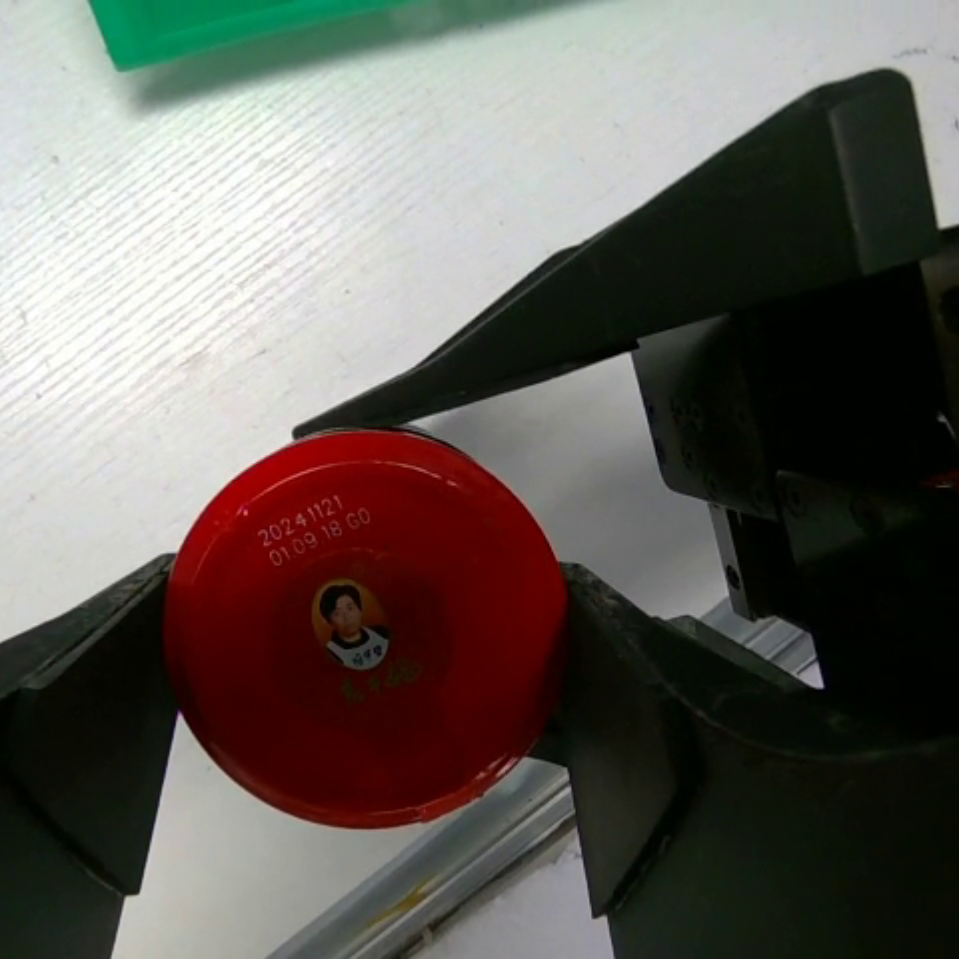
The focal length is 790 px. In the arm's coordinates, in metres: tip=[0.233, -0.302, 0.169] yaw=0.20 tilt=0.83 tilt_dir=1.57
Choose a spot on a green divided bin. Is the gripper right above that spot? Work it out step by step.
Green divided bin: pixel (156, 40)
Where the gripper would land: (372, 575)
Error right in the picture ≈ -0.047 m
Error up in the picture ≈ 0.145 m
Picture right, in the arm's axes = (cos(yaw), sin(yaw)) = (cos(0.20), sin(0.20)) = (0.980, 0.199)
Picture up, in the arm's axes = (-sin(yaw), cos(yaw)) = (-0.199, 0.980)
Move = error right * picture right + error up * picture up = -0.047 * (0.980, 0.199) + 0.145 * (-0.199, 0.980) = (-0.075, 0.133) m
Target = tip + move = (0.233, -0.302) + (-0.075, 0.133) = (0.158, -0.169) m
Length of the move = sqrt((-0.075)^2 + 0.133^2) = 0.153 m
Lined up (within 0.02 m)? 0.153 >= 0.02, so no
